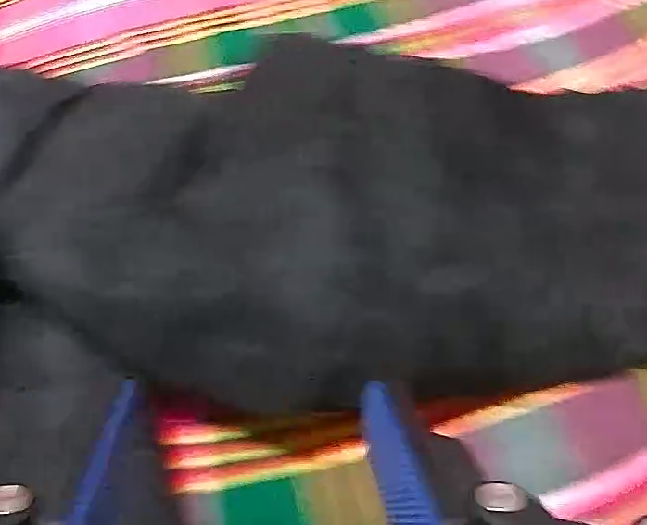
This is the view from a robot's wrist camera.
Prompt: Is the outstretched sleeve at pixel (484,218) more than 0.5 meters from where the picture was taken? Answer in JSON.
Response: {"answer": false}

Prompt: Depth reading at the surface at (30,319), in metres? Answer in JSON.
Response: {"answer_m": 0.214}

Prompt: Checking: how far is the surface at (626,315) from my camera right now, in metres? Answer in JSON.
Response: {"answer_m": 0.216}

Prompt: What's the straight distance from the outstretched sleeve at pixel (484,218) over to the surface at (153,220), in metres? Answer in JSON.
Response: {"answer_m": 0.131}

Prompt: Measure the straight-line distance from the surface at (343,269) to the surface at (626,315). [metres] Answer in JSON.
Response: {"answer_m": 0.124}

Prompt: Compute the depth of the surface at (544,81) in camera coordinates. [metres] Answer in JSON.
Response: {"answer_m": 0.296}

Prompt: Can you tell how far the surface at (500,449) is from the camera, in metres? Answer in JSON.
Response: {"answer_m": 0.203}

